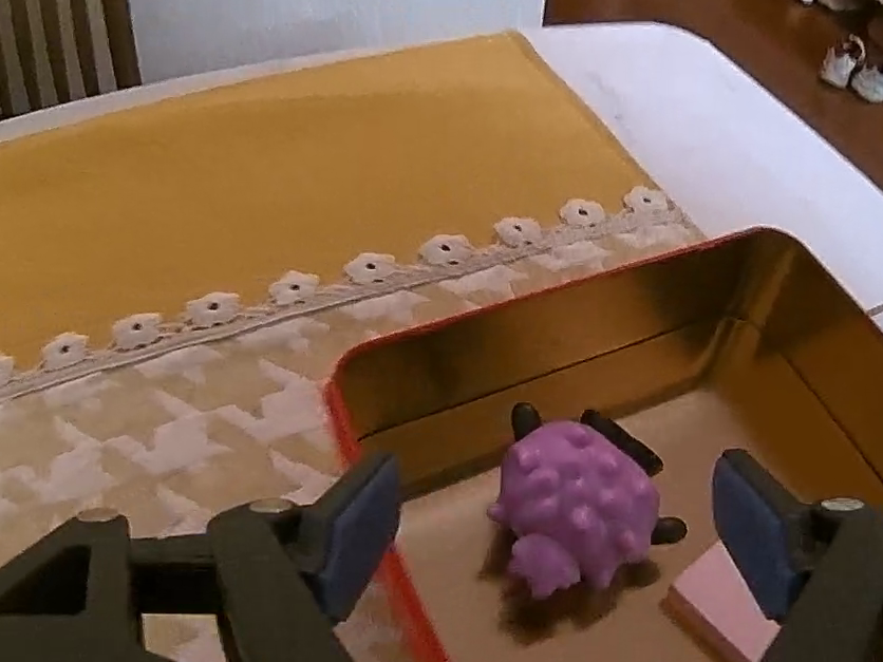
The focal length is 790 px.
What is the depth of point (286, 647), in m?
0.068
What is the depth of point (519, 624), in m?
0.241
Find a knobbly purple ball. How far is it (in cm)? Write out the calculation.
Pixel: (580, 509)
Endpoints: (517, 441), (615, 575)
Span in the image = √((615 - 517)² + (575 - 441)²) = 166 px
Real span ≈ 5.0 cm
Distance from the camera = focal length × real span / span in the image = 790 × 5.0 / 166 = 23.8 cm
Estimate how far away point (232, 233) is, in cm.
34.4
